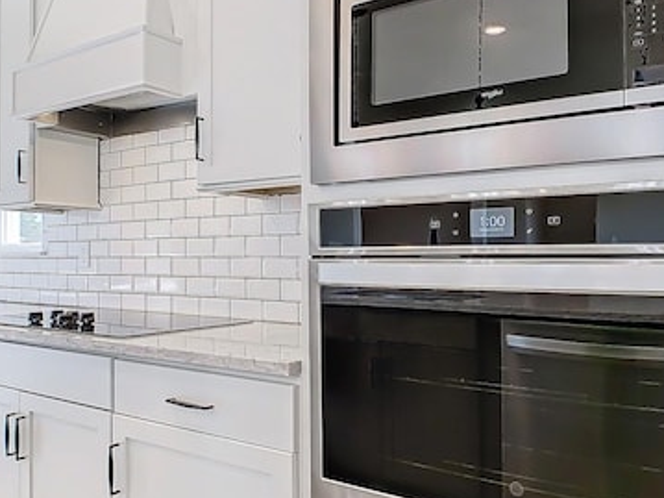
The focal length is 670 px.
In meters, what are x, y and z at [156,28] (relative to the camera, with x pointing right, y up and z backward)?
(-0.56, 0.70, -2.14)

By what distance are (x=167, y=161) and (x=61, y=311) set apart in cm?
72

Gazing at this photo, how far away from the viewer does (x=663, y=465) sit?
99cm

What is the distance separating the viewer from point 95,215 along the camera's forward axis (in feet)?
9.77

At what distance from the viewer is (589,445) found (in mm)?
1061

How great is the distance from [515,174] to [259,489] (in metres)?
0.90

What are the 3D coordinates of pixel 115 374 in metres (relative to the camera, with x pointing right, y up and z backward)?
(-0.60, -0.35, -1.83)

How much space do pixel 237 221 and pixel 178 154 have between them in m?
0.42

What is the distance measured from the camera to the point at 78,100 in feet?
7.56

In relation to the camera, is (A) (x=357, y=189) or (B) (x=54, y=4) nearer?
(A) (x=357, y=189)

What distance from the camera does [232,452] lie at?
1556 mm

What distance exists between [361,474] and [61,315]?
148 cm

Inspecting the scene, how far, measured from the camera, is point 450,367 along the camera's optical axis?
122 cm

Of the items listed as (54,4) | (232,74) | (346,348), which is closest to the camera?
(346,348)

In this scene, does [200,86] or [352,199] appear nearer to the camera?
[352,199]

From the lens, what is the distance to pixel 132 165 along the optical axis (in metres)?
2.81

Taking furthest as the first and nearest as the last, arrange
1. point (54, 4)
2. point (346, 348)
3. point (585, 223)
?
point (54, 4) → point (346, 348) → point (585, 223)

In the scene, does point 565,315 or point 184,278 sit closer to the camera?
point 565,315

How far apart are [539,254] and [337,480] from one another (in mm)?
615

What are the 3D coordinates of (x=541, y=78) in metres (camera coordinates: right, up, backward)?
(0.34, 0.28, -1.13)

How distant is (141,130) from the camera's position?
8.87ft

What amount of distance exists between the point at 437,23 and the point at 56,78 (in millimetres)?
1623

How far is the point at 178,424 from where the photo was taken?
167 centimetres
